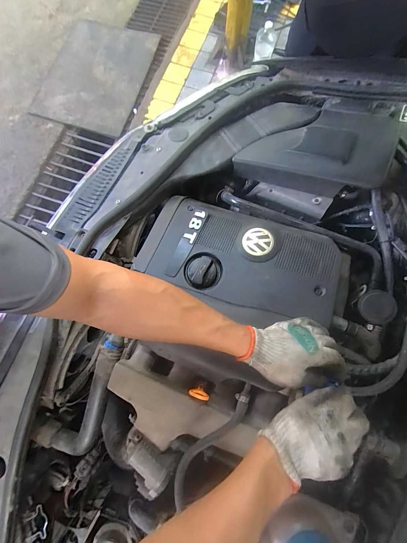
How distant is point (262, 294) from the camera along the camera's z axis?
49.6 cm

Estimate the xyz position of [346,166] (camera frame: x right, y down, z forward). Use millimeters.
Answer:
(300, -220, 530)

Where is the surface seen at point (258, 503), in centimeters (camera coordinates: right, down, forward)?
(6.2, 25.8, 28.0)

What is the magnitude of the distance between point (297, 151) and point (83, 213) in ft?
1.73

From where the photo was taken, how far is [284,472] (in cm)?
31.3

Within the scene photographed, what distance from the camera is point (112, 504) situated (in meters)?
0.53

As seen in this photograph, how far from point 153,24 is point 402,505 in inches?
107.91

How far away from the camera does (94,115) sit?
1612 mm

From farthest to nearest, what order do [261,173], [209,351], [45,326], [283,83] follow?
[283,83]
[261,173]
[45,326]
[209,351]

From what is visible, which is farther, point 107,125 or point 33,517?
point 107,125

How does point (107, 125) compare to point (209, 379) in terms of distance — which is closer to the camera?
point (209, 379)

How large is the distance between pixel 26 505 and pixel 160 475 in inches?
11.77

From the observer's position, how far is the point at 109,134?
5.171 ft

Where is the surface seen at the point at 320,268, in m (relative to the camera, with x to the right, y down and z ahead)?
(0.234, -0.006, 0.502)

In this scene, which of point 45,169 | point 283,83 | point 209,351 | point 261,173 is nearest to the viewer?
point 209,351

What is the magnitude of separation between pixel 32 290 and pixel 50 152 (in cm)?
173.6

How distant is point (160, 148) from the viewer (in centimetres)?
64.6

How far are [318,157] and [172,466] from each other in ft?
2.24

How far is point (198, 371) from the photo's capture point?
18.86 inches

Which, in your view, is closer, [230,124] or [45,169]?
[230,124]

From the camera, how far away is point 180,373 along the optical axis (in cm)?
49.4

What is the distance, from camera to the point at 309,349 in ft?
1.21

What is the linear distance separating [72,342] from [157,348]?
223mm
